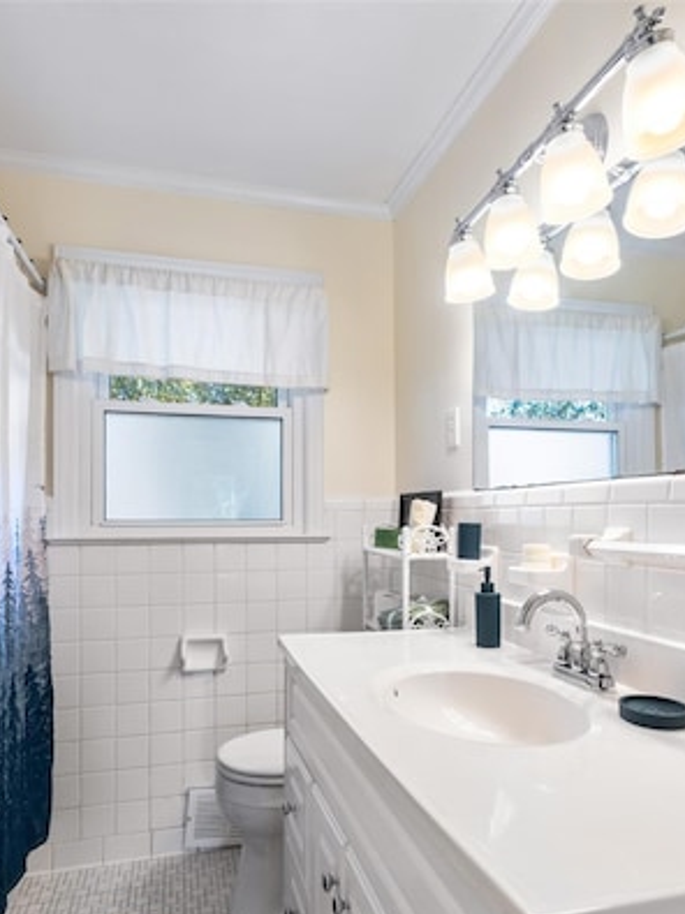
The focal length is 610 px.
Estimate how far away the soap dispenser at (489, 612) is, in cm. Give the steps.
Opposite edges: (488, 566), (487, 648)
True size ≈ 19.5 cm
Size in pixels = √((488 - 487)² + (648 - 566)²) = 82 px
Distance = focal length · true size / size in pixels = 610 · 19.5 / 82 = 145.1 cm
